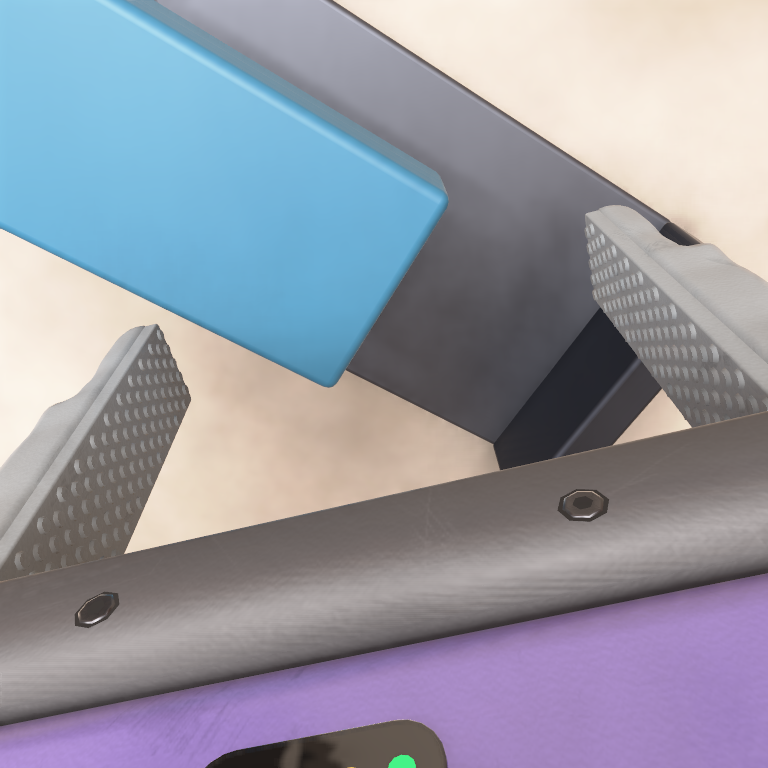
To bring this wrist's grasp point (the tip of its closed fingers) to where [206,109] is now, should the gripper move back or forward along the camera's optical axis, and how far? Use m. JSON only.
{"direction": "back", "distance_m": 0.031}

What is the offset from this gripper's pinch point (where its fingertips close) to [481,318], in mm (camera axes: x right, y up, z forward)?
(35, 4, 58)

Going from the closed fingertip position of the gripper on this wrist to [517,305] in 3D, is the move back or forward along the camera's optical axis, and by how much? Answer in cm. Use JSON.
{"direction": "forward", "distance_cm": 5.6}

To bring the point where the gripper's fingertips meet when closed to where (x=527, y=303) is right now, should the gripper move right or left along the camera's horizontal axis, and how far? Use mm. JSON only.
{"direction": "right", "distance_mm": 51}

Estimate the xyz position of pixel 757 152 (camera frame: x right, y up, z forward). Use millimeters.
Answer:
(116, 72, 220)

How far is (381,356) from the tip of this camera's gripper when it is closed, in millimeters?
65

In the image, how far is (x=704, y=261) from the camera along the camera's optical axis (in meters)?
0.132

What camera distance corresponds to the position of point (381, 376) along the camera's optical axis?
253mm

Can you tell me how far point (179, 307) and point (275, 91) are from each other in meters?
0.056

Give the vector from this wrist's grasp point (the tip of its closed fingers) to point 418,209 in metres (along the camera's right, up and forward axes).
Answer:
(0.010, 0.022, -0.019)

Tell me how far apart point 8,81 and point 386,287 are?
93 mm

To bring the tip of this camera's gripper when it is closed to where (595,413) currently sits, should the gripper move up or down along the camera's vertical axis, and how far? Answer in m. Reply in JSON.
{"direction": "down", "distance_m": 0.028}

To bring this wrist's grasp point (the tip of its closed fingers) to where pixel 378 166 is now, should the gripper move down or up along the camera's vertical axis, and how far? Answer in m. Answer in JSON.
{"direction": "up", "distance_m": 0.030}

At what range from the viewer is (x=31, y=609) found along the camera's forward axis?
7.6 cm

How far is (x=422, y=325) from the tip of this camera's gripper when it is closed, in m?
0.061

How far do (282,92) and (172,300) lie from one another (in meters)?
0.056

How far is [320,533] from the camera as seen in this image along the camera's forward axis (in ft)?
0.245

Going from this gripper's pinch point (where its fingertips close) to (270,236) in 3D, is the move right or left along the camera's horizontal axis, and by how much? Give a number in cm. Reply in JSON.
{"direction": "left", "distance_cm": 2.5}

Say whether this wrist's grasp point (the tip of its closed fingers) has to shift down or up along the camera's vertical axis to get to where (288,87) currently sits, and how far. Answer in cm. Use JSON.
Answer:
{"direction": "up", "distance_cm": 5.1}

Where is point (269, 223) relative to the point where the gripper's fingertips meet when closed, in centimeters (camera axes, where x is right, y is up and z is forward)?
(-2.5, 1.9, -1.9)
